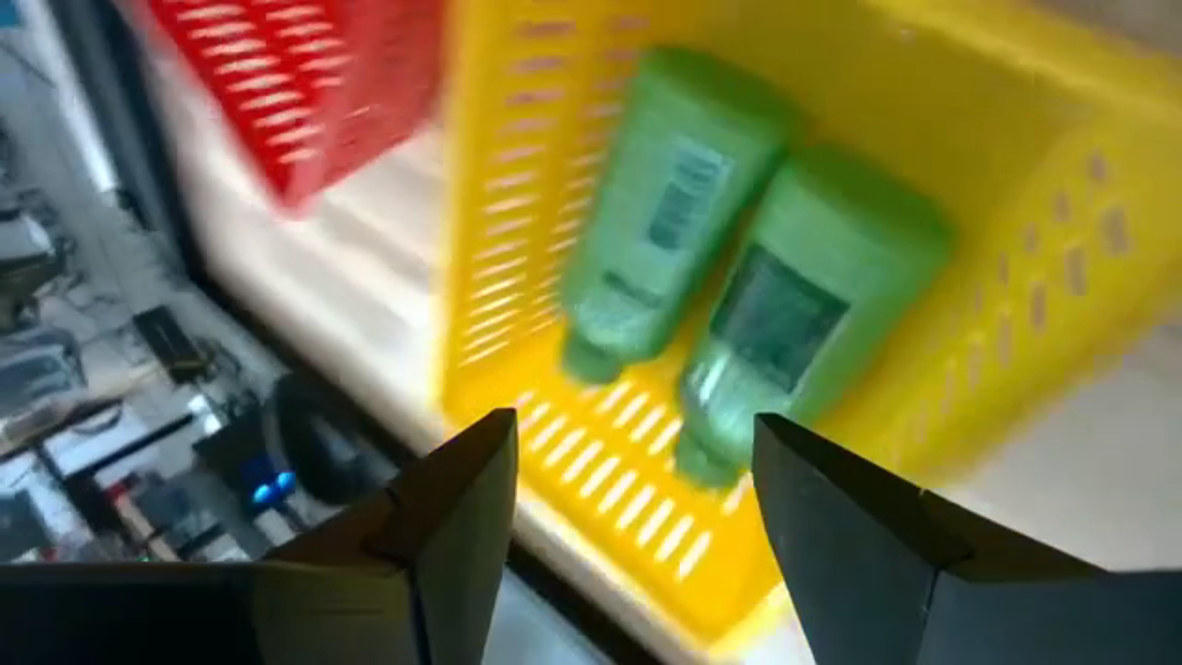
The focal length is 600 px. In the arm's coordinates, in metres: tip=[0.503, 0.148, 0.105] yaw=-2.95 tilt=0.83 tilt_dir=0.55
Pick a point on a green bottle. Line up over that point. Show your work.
Green bottle: at (846, 248)
Going straight down, the gripper lands at: (767, 352)
Offset right in the image ≈ 0.009 m
Offset up in the image ≈ 0.028 m
Image right, in the arm's axes = (cos(yaw), sin(yaw)) = (cos(-2.95), sin(-2.95)) = (-0.982, -0.190)
Image up, in the arm's axes = (-sin(yaw), cos(yaw)) = (0.190, -0.982)
Move = offset right · image right + offset up · image up = 0.009 · (-0.982, -0.190) + 0.028 · (0.190, -0.982) = (-0.004, -0.029) m
Target = tip + move = (0.503, 0.148) + (-0.004, -0.029) = (0.499, 0.119) m
Length of the move = √((-0.004)² + (-0.029)²) = 0.029 m
Already lined up (within 0.02 m)? 0.029 ≥ 0.02, so no
